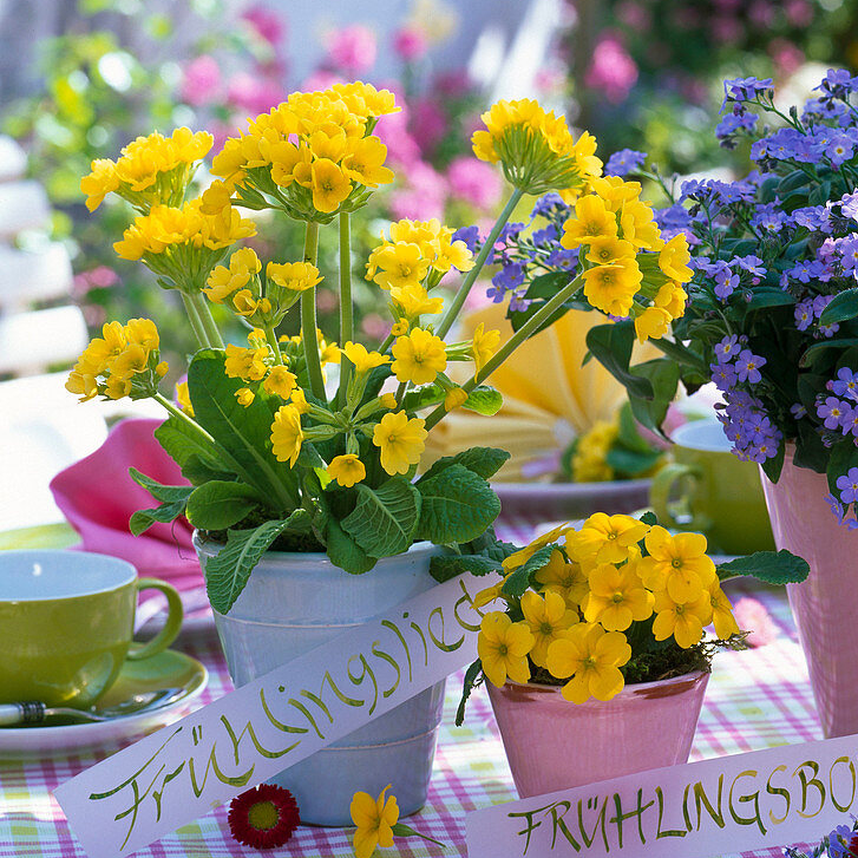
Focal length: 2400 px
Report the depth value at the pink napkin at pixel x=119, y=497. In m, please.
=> About 1.303 m.
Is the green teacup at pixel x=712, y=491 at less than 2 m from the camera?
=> Yes.
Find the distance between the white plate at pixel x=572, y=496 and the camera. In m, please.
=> About 1.473 m.
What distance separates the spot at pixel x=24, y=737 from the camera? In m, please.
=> About 1.121 m.
